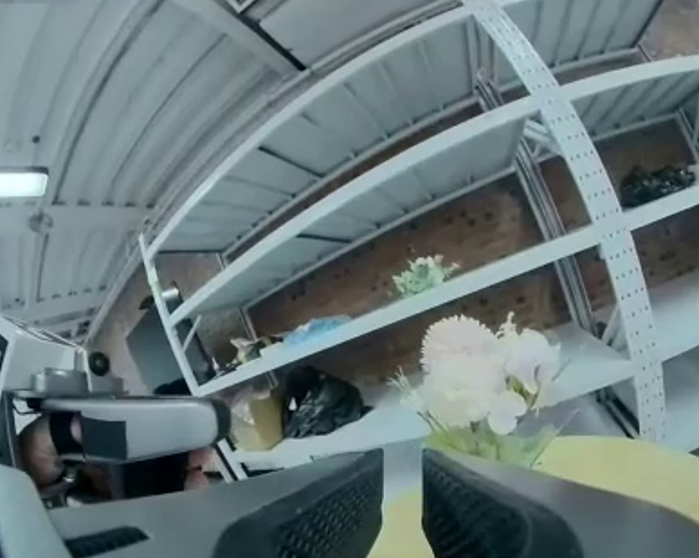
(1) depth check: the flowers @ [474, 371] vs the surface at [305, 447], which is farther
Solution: the surface at [305, 447]
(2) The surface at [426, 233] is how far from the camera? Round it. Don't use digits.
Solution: one hundred forty-one centimetres
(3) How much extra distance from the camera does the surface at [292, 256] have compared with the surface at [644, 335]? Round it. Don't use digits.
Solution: eighty centimetres
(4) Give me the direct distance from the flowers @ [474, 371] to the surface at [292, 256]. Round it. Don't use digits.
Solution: one hundred twenty centimetres
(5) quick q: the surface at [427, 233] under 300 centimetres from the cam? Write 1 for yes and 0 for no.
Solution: 1
